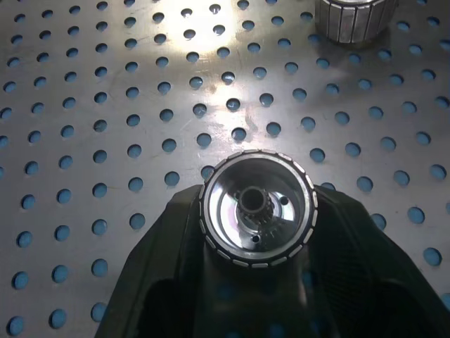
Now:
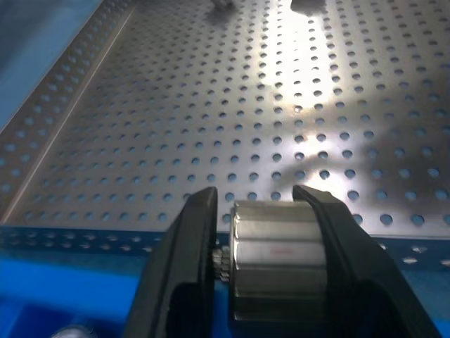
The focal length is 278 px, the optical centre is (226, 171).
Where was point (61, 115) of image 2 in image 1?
out of view
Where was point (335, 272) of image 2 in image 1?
on the gripper
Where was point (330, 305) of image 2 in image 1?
on the gripper
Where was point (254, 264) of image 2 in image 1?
moved
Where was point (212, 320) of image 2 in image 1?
on the gripper
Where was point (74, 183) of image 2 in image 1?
out of view
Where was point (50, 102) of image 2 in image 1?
out of view
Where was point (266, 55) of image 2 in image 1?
[166, 34]
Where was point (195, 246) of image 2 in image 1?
on the gripper
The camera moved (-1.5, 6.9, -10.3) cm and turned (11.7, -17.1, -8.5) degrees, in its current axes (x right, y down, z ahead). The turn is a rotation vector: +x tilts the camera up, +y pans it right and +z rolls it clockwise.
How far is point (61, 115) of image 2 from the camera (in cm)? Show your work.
In image 1: out of view, so can't triangulate
Depth by eye ≈ 28.3 cm
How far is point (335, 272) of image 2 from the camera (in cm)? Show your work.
In image 1: it moves with the camera, so can't triangulate
Depth by eye ≈ 6.6 cm
